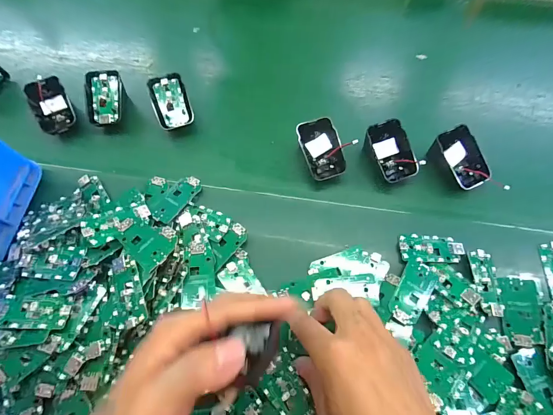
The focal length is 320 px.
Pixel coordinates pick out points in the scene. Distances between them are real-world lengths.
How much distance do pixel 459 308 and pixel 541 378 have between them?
3.53 inches

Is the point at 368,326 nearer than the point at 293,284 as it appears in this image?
Yes

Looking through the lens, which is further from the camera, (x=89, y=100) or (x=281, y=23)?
(x=281, y=23)

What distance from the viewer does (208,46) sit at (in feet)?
2.41

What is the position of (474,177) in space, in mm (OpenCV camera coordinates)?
(230, -35, 371)

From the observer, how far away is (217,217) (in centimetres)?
34.9

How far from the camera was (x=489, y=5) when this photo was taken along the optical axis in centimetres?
60.1

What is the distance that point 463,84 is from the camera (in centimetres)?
80.6

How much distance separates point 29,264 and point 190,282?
15.2cm

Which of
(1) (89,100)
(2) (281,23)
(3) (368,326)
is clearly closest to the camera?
(3) (368,326)

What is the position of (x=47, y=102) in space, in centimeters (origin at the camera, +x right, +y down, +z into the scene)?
(-29.2, -13.4, 40.7)

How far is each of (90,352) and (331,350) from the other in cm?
20.9

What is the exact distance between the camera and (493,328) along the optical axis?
306 mm

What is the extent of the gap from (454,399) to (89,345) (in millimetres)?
318

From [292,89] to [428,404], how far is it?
72.0 centimetres

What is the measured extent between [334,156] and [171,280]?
222mm

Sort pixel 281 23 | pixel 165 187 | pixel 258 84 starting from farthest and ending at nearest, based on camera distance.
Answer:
pixel 258 84 → pixel 281 23 → pixel 165 187

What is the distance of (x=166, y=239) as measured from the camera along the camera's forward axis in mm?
309

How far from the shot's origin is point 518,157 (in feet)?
1.34

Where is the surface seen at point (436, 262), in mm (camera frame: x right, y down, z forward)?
(163, 56, 326)

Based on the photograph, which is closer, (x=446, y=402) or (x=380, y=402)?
(x=380, y=402)

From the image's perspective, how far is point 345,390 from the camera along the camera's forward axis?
20.6cm

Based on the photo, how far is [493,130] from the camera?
42.2cm
